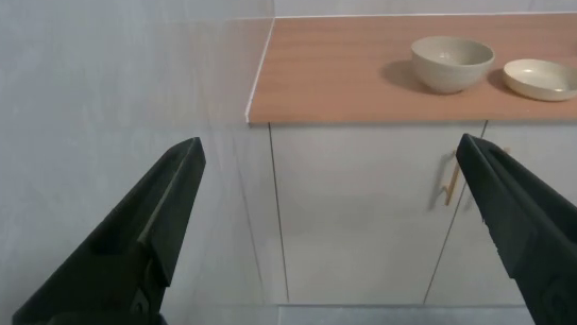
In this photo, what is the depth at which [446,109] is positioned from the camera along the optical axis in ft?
1.883

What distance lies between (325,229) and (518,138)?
429 millimetres

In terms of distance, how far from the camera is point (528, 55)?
775mm

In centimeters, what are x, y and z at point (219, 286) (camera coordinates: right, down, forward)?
(-8.7, 15.8, 44.5)

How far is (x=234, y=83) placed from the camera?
1.654 feet

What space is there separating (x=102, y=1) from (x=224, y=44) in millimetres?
258

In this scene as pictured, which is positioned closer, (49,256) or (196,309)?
(49,256)

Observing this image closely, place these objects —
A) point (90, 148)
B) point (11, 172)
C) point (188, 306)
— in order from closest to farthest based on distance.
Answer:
point (11, 172) → point (90, 148) → point (188, 306)

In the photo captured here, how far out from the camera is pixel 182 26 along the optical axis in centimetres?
32.0

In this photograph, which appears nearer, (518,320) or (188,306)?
(188,306)

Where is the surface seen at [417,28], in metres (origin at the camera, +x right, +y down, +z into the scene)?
(0.351, -0.367, 0.920)

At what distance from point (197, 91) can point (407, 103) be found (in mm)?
379

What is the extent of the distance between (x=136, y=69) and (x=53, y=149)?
3.78 inches

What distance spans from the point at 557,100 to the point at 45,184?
71.7 centimetres

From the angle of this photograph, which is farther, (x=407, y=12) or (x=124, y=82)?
(x=407, y=12)

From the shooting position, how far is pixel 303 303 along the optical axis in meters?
0.989

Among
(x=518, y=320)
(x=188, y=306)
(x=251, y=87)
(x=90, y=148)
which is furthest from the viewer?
(x=518, y=320)

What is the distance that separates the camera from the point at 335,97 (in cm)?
61.0

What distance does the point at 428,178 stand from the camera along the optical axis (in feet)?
2.241

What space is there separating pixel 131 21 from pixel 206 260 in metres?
0.260

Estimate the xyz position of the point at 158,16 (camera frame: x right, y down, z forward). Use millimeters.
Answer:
(-102, -115, 276)

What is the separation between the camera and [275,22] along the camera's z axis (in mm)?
983

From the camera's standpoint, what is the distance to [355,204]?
0.733 meters
